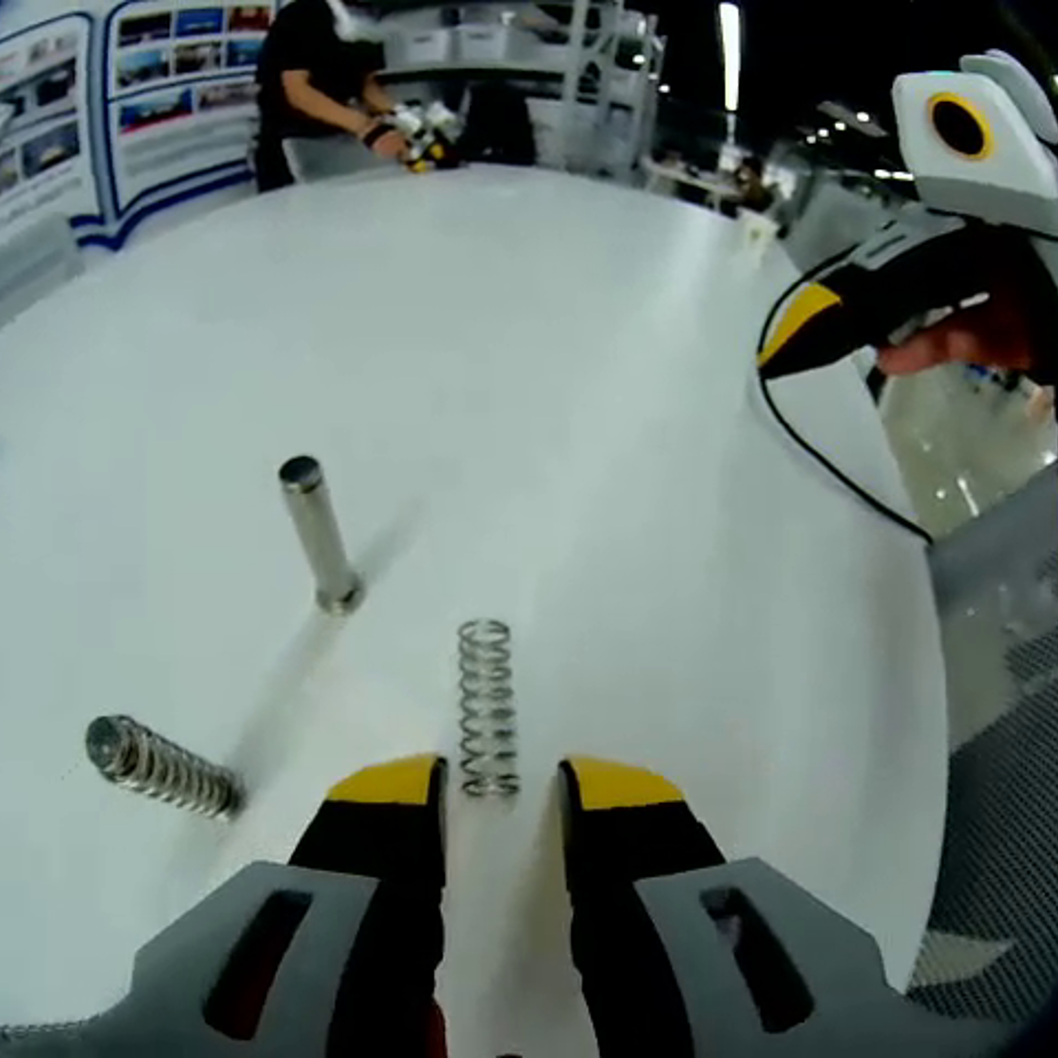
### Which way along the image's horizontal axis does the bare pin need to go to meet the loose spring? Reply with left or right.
Right.

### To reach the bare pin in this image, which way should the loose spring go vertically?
Up.

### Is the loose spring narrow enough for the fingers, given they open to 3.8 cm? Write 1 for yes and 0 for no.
1

